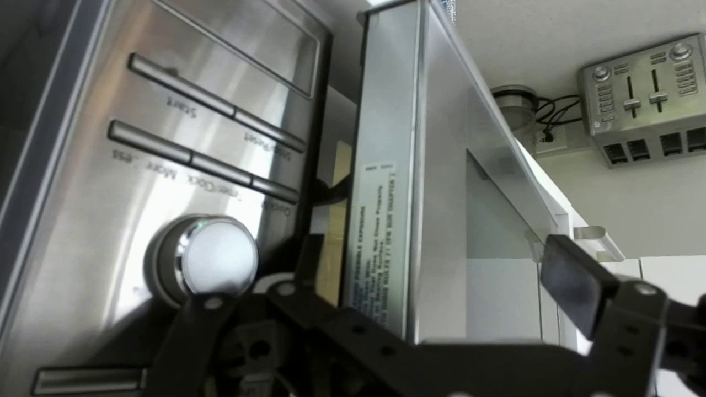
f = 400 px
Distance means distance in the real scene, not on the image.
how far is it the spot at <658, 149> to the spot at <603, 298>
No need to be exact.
43 inches
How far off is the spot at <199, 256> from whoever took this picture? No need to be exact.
5 inches
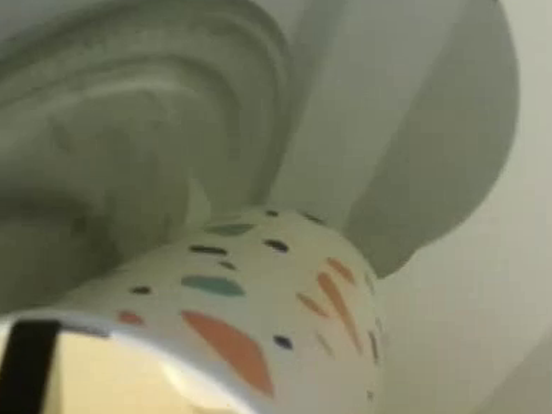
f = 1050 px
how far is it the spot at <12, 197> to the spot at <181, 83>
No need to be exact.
2 inches
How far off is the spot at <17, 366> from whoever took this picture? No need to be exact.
5 inches
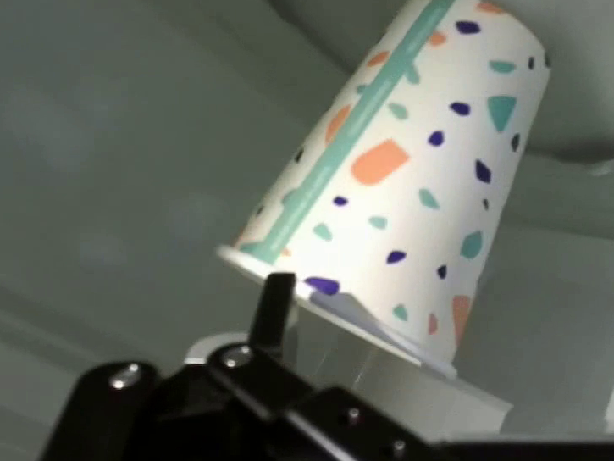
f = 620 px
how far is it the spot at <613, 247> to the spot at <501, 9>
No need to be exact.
7 inches
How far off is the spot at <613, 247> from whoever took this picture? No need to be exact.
12 inches
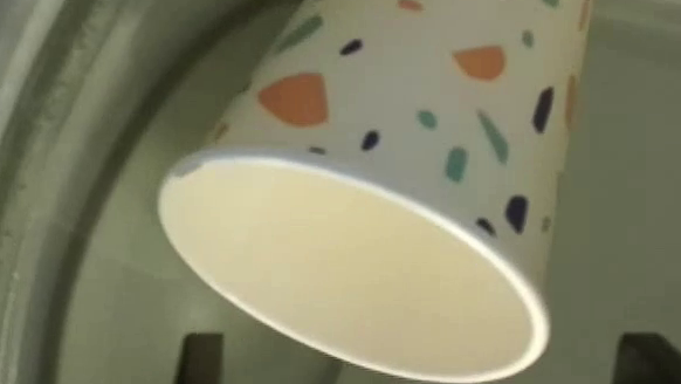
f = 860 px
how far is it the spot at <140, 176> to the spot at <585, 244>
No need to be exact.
10 inches
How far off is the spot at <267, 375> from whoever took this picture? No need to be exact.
11 inches
